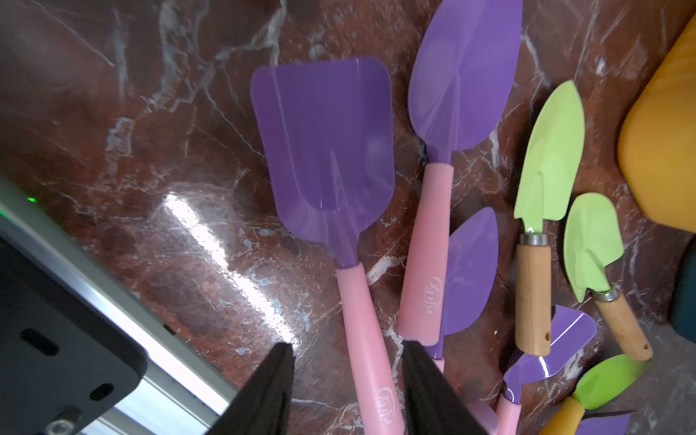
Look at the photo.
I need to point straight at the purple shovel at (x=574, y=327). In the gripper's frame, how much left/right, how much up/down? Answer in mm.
207mm right / 96mm down
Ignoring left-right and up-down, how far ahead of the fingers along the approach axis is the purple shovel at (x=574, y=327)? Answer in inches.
about 3.6in
